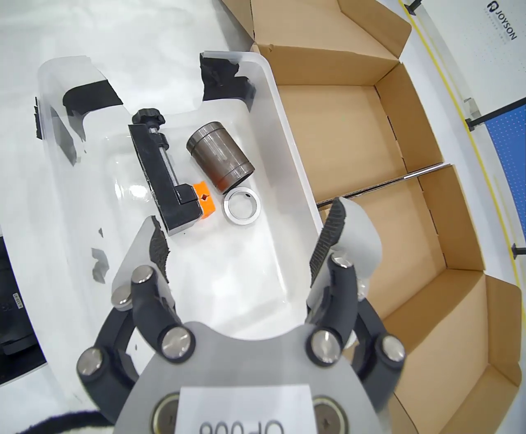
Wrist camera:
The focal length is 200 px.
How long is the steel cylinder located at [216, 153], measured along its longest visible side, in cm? around 7.4 centimetres
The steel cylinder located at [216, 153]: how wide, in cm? around 5.0 centimetres
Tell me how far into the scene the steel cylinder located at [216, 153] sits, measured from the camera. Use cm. around 21.9 centimetres
